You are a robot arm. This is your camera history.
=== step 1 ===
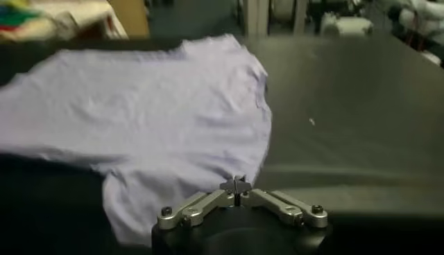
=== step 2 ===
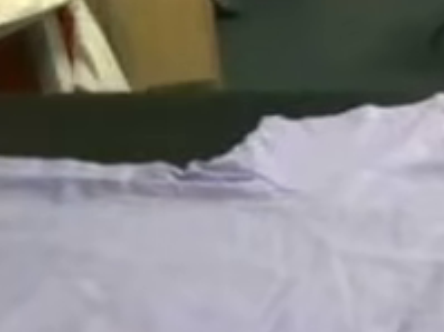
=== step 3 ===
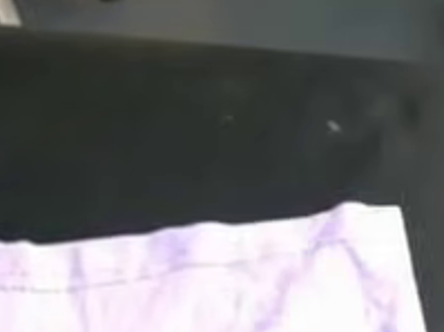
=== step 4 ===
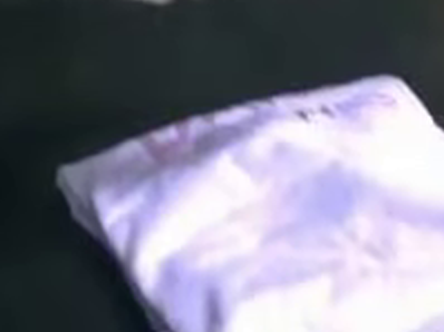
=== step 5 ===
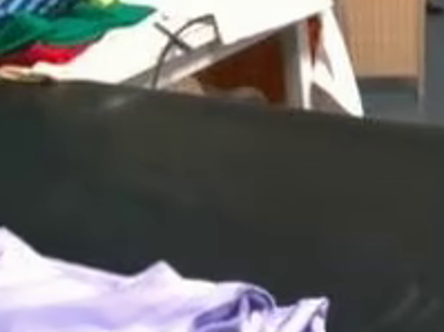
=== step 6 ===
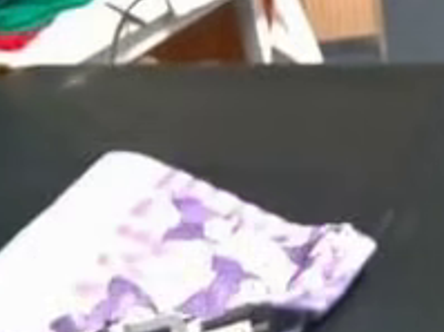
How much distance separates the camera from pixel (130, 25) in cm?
roughly 108.6 cm
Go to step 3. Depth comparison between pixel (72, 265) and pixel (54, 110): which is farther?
pixel (54, 110)
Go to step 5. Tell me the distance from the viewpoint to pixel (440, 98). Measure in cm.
roughly 287.4 cm
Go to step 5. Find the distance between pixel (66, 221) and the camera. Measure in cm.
roughly 63.3 cm
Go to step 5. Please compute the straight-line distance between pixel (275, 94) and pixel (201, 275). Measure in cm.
roughly 99.6 cm
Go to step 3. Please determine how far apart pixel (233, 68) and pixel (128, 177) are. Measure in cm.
roughly 8.8 cm
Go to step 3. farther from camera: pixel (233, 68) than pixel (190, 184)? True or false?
true
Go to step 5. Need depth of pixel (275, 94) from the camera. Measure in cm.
roughly 148.9 cm
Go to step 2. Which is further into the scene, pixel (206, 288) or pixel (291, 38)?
pixel (291, 38)
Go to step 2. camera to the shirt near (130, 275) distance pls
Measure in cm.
roughly 39.5 cm
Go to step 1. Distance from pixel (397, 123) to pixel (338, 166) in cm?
roughly 14.7 cm
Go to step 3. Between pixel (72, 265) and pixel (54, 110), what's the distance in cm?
roughly 11.0 cm
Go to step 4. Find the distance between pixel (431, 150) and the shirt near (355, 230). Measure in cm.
roughly 8.1 cm
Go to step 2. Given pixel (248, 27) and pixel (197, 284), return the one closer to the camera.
pixel (197, 284)
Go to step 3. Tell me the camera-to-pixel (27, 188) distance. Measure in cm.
roughly 32.9 cm
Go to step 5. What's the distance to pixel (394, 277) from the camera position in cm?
roughly 47.8 cm
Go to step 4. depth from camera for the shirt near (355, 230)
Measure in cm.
roughly 31.4 cm
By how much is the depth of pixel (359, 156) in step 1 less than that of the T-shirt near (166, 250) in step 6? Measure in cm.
13.9 cm
